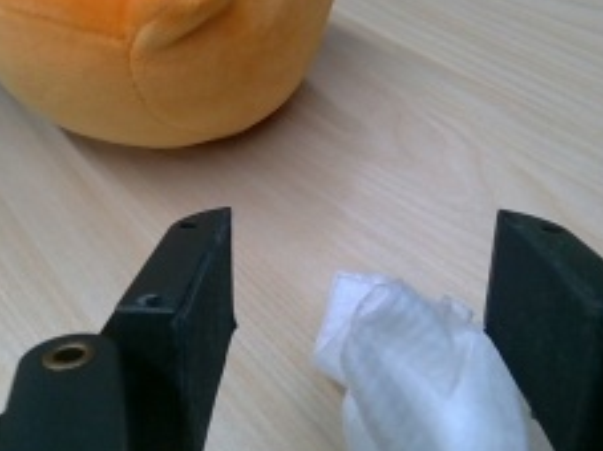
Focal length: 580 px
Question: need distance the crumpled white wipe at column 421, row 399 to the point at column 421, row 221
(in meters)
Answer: 0.088

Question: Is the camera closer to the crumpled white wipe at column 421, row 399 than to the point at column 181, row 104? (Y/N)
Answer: Y

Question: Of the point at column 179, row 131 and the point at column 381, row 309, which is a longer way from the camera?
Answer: point at column 179, row 131

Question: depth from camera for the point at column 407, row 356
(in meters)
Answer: 0.135

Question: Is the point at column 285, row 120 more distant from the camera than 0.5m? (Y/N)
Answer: N

